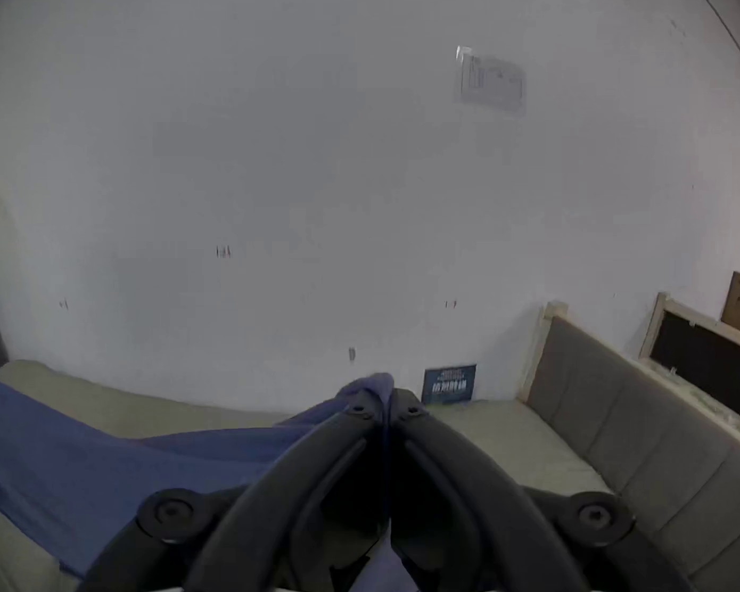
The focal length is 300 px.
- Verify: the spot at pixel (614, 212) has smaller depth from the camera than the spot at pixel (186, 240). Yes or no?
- No
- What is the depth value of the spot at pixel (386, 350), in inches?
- 33.3 inches
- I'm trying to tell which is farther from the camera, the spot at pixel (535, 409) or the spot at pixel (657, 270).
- The spot at pixel (657, 270)
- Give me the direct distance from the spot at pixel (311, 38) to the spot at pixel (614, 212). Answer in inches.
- 43.8 inches
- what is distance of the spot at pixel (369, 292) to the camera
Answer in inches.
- 30.6 inches
